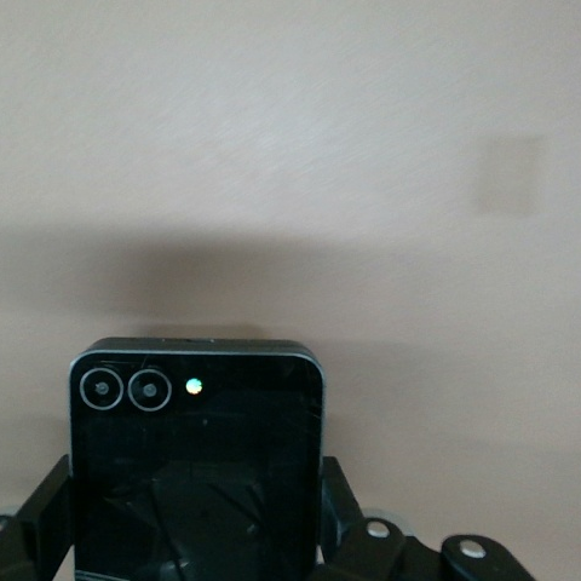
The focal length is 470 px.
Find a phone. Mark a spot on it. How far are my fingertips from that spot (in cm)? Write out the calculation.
Where the fingertips would meet: at (199, 473), depth ≈ 16.4 cm
Phone: at (196, 456), depth ≈ 13.2 cm
Forward = object depth - fingertip depth = 13.2 - 16.4 = -3.2 cm
Right of the fingertips ≈ 0.1 cm
Down from the fingertips ≈ -1.7 cm
Straight-line distance = √(forward² + right² + down²) = √((-3.2)² + 0.1² + (-1.7)²) = 3.6 cm
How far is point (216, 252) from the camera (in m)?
0.181
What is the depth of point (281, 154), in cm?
17.3
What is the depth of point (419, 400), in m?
0.190
